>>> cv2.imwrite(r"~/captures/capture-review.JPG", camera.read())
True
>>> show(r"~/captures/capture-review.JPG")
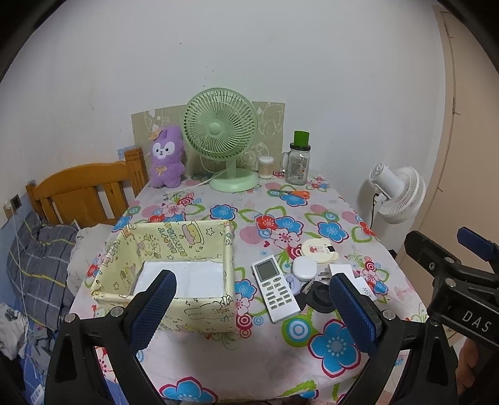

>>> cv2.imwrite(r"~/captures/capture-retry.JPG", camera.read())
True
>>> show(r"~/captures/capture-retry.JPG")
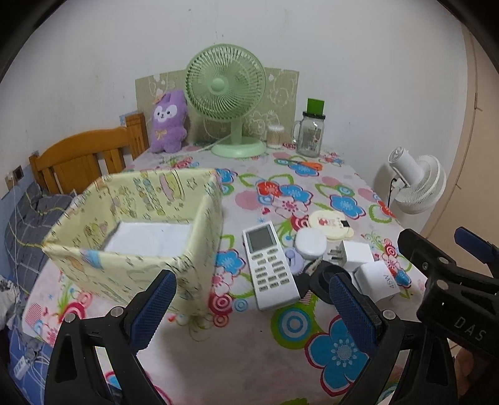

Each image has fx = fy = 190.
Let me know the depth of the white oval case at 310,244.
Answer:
about 25.0cm
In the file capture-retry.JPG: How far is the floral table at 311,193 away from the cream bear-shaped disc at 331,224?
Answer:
about 10.8cm
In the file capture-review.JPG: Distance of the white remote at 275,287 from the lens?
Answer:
about 28.5cm
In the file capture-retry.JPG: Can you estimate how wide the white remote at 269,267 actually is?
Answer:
about 4.4cm
